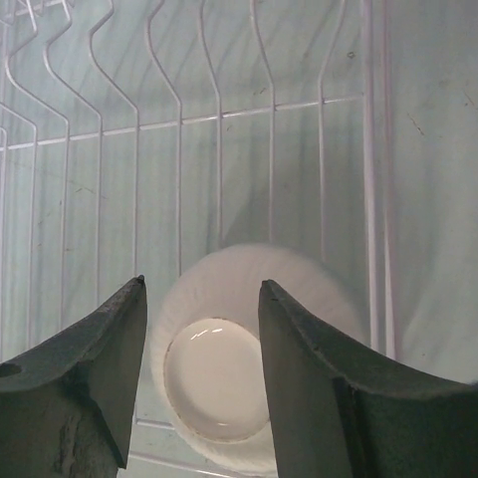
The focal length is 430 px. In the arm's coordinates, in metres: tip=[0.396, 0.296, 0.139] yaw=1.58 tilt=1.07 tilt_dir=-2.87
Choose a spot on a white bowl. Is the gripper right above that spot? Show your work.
White bowl: at (203, 339)
Going straight down, the gripper lands at: (238, 288)
Error right in the image ≈ -0.016 m
Error up in the image ≈ -0.022 m
Image right, in the arm's axes = (cos(yaw), sin(yaw)) = (cos(1.58), sin(1.58)) = (-0.009, 1.000)
Image up, in the arm's axes = (-sin(yaw), cos(yaw)) = (-1.000, -0.009)
Move = error right · image right + error up · image up = -0.016 · (-0.009, 1.000) + (-0.022) · (-1.000, -0.009) = (0.022, -0.016) m
New position = tip + move = (0.396, 0.296) + (0.022, -0.016) = (0.418, 0.280) m
Distance to move = √(0.022² + (-0.016)²) = 0.027 m
Lined up (within 0.02 m)? 0.027 ≥ 0.02, so no
